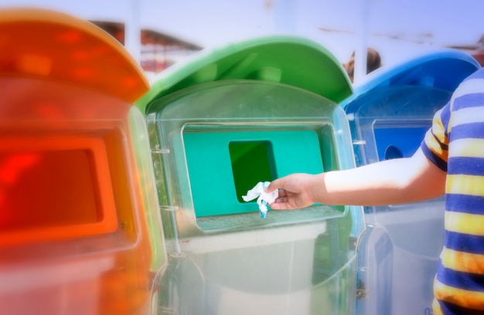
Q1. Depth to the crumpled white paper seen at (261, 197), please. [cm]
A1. 168.2

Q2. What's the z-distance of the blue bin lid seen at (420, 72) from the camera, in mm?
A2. 2110

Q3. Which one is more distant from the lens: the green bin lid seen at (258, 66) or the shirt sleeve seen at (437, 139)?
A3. green bin lid

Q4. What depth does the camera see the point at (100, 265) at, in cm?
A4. 152.7

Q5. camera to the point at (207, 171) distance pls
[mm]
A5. 1736

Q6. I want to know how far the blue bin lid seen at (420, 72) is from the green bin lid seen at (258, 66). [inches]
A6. 22.7

